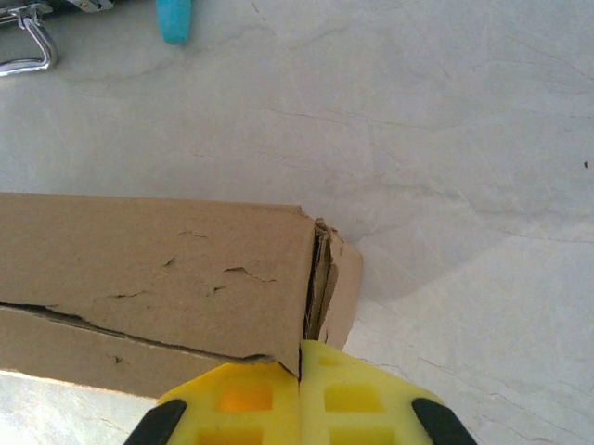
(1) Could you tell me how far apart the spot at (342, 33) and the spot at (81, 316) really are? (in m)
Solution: about 0.237m
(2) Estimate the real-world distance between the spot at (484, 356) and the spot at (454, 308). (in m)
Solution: about 0.035m
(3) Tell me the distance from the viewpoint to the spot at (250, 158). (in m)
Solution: about 0.268m
